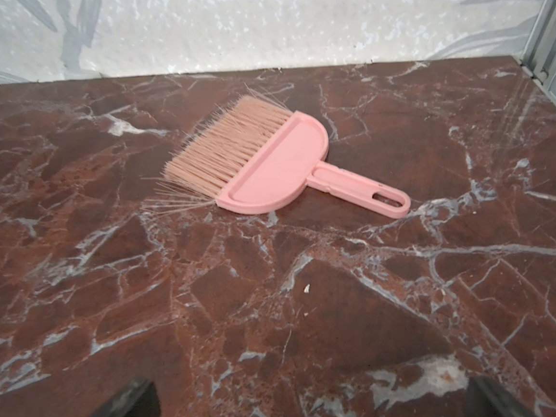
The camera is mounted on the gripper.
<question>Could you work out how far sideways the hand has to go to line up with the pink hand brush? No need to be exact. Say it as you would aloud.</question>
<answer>five centimetres to the left</answer>
